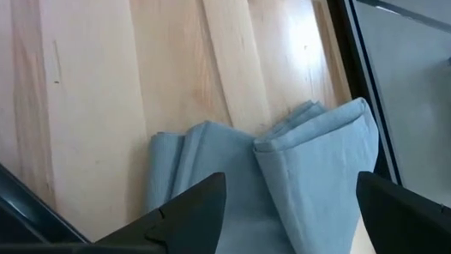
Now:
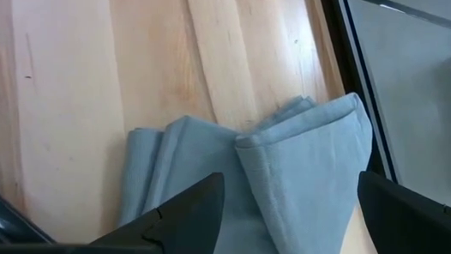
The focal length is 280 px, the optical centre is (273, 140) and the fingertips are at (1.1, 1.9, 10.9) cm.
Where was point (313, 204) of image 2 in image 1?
[327, 206]
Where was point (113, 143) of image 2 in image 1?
[137, 147]
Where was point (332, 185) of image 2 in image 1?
[343, 188]
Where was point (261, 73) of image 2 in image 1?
[273, 78]
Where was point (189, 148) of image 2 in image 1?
[209, 152]
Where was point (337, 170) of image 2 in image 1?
[347, 173]
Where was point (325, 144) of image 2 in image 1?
[336, 148]
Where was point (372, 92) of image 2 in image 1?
[377, 95]
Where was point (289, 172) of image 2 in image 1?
[305, 175]
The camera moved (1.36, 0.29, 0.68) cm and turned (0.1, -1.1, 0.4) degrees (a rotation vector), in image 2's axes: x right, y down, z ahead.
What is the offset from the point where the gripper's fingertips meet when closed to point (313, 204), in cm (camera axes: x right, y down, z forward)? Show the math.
Same point in image 1: (327, 206)
Lens distortion: small
Corrected for the turn = (327, 206) rotated by (-0.1, 1.1, -0.4) degrees = (333, 206)
Parallax in x = 333 − 313 = 20 px
Pixels from centre = 333 − 273 = 60 px
Depth = (focal length × move right − pixels from centre × move ahead) ÷ parallax = (280 × 1.36 − 60 × 0.68) ÷ 20 = (380.8 − 40.8) ÷ 20 = 340 ÷ 20 = 17.0 cm
Right of the camera = (x − centre x) × depth ÷ focal length = (313 − 273) × 17.0 ÷ 280 = 2.4 cm
Down from the camera = (y − centre y) × depth ÷ focal length = (204 − 140) × 17.0 ÷ 280 = 3.9 cm
From the fingertips = (right, down, depth) − fingertips = (2.4, 3.9, 17.0) − (1.1, 1.9, 10.9) = (1.3, 2.0, 6.1) cm
Is that point where the fingertips would close? no
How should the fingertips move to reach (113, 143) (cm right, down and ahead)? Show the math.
Same point in image 1: (137, 147)
Lens distortion: small
Corrected for the turn = (137, 147) rotated by (-0.1, 1.1, -0.4) degrees = (144, 148)
Parallax in x = 144 − 113 = 31 px
Pixels from centre = 144 − 273 = -129 px
Depth = (focal length × move right − pixels from centre × move ahead) ÷ parallax = (280 × 1.36 − (-129) × 0.68) ÷ 31 = (380.8 − (-87.72)) ÷ 31 = 468.52 ÷ 31 = 15.1 cm
Right of the camera = (x − centre x) × depth ÷ focal length = (113 − 273) × 15.1 ÷ 280 = -8.6 cm
Down from the camera = (y − centre y) × depth ÷ focal length = (143 − 140) × 15.1 ÷ 280 = 0.2 cm
From the fingertips = (right, down, depth) − fingertips = (-8.6, 0.2, 15.1) − (1.1, 1.9, 10.9) = (-9.7, -1.7, 4.2) cm
Is that point where the fingertips would close? no
